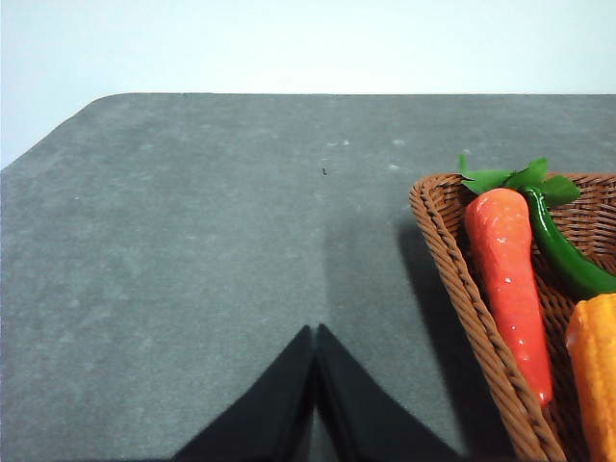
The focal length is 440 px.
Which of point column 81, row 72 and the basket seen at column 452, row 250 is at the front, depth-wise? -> The basket seen at column 452, row 250.
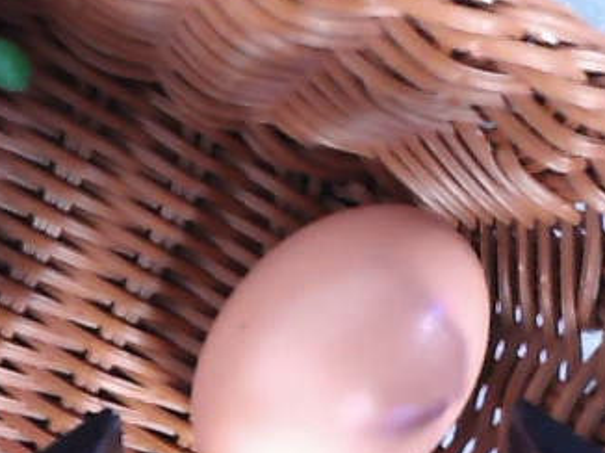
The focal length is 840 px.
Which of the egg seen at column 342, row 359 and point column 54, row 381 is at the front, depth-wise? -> The egg seen at column 342, row 359.
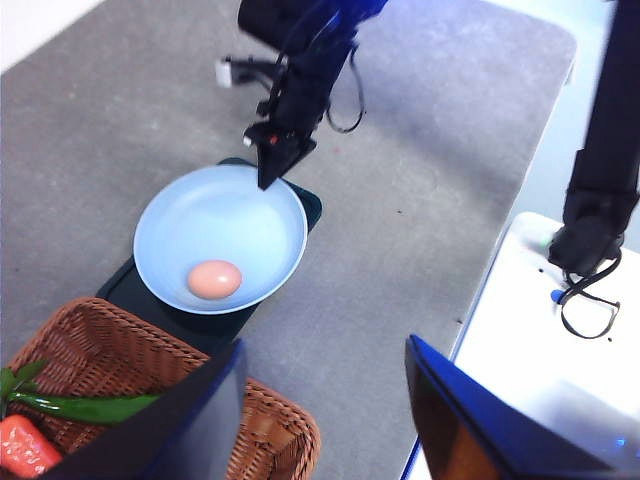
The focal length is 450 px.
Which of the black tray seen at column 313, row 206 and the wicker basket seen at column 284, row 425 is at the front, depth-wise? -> The wicker basket.
